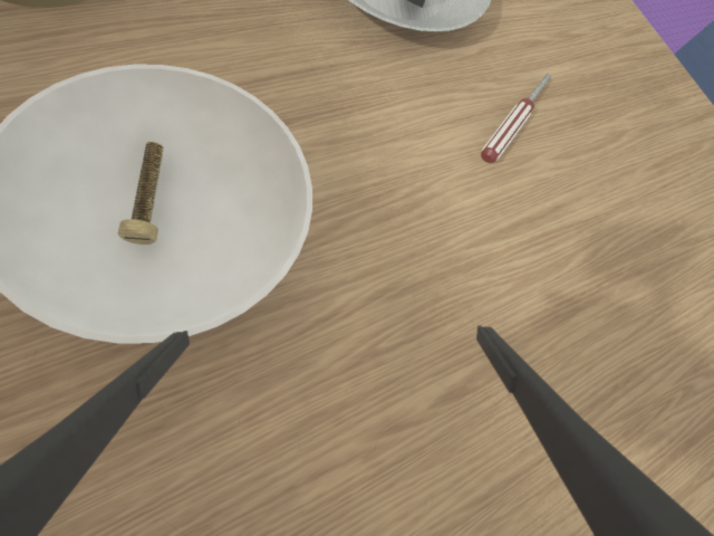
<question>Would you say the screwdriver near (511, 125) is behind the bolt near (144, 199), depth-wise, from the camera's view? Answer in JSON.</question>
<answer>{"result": true}</answer>
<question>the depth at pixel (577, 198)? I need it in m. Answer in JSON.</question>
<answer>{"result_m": 0.320}</answer>
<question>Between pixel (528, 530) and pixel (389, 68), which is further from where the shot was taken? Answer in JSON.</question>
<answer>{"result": "pixel (389, 68)"}</answer>
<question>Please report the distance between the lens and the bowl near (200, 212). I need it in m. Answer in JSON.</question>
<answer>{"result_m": 0.239}</answer>
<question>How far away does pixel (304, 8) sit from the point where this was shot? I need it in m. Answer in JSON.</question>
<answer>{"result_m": 0.321}</answer>
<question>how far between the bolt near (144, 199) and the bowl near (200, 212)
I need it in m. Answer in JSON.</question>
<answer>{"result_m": 0.032}</answer>
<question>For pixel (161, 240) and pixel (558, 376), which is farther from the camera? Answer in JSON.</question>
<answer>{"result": "pixel (558, 376)"}</answer>
